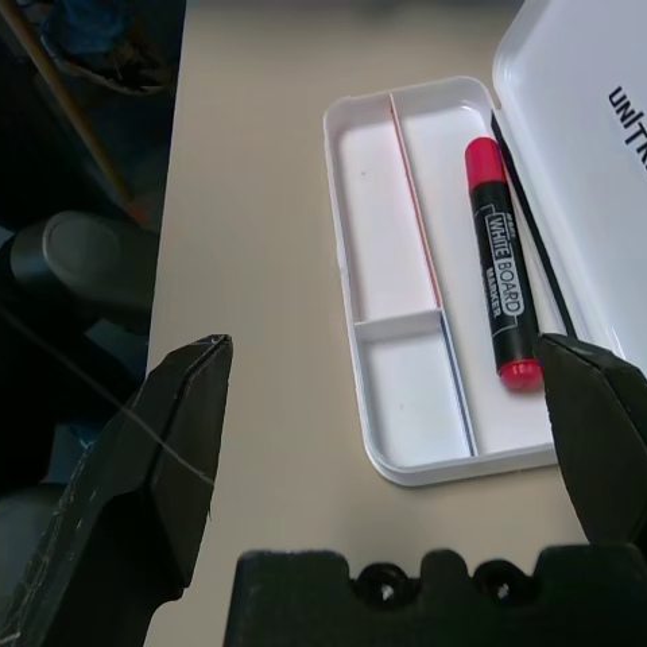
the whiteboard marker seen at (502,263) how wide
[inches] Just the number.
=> 0.6
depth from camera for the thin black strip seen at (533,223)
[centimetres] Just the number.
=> 23.3
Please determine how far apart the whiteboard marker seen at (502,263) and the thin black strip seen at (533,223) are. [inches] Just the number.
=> 1.3
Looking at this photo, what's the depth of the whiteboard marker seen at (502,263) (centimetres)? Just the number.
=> 21.4
